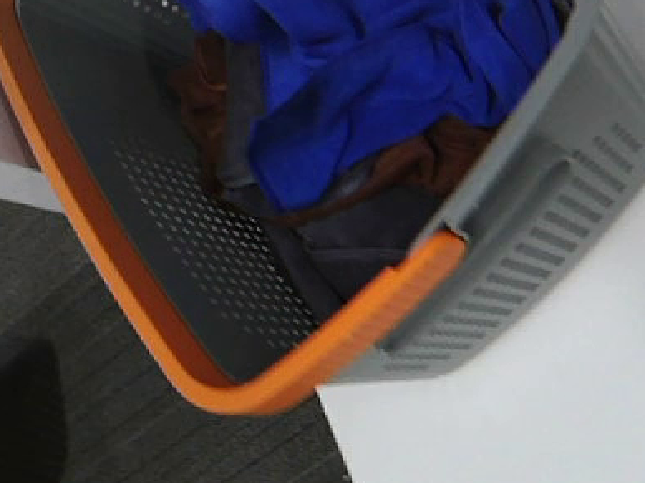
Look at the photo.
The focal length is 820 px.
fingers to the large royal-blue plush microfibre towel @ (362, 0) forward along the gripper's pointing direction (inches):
16.6
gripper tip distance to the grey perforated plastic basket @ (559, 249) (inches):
12.8
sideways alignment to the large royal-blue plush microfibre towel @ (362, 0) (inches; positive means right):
-0.4
